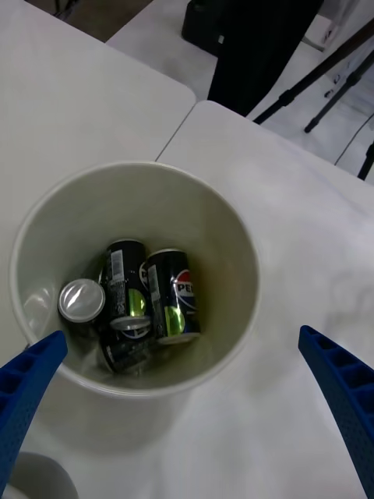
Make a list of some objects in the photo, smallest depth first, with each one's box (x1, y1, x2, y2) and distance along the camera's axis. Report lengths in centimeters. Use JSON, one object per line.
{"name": "black pepsi can", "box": [148, 249, 200, 345], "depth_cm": 31.9}
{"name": "black pepsi can", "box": [106, 239, 151, 334], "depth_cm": 32.4}
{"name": "black pepsi can", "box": [98, 329, 160, 373], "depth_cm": 32.5}
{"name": "white bucket", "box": [10, 162, 259, 397], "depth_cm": 33.9}
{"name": "black tripod", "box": [254, 19, 374, 180], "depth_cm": 137.7}

